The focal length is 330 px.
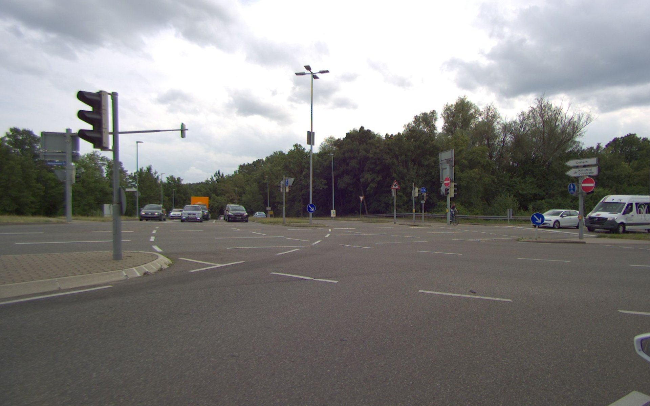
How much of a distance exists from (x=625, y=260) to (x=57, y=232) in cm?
1906

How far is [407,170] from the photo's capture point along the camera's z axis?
141 ft

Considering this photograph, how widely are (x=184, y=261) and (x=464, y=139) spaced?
48.8 meters

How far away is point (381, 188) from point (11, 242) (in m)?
41.1

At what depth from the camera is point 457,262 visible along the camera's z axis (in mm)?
8474

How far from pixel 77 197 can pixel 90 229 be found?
2451 inches

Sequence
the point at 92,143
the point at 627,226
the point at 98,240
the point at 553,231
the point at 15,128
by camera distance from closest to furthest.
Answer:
the point at 92,143
the point at 98,240
the point at 553,231
the point at 627,226
the point at 15,128

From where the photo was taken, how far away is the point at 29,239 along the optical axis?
10572mm

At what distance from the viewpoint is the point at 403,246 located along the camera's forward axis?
1171 centimetres

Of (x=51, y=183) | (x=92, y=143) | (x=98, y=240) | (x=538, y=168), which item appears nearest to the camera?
(x=92, y=143)

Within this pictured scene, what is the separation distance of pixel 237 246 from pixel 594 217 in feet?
81.8

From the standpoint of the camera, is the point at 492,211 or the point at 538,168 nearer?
the point at 492,211

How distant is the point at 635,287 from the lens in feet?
21.0

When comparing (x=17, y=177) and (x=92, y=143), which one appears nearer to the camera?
(x=92, y=143)

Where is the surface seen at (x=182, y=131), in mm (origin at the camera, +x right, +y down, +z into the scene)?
(-9416, -4639, 21609)

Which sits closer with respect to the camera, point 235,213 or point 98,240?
point 98,240

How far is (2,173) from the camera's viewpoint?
53577mm

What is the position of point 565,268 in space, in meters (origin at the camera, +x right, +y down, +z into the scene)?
(5.84, 1.49, 8.17)

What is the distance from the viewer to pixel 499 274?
280 inches

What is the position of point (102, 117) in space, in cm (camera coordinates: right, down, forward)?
(-464, -173, 685)

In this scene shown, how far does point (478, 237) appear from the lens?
16.0 m

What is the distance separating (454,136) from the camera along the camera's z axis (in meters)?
48.3

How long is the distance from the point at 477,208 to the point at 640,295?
4079 cm
